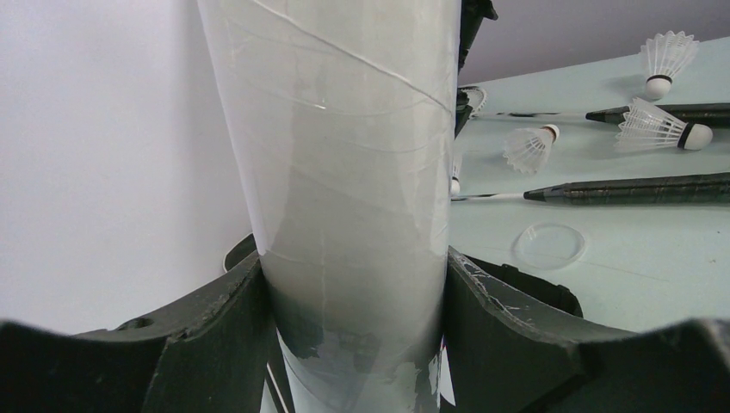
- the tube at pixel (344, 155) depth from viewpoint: 8.2cm
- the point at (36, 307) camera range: 53.1cm
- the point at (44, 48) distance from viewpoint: 51.1cm
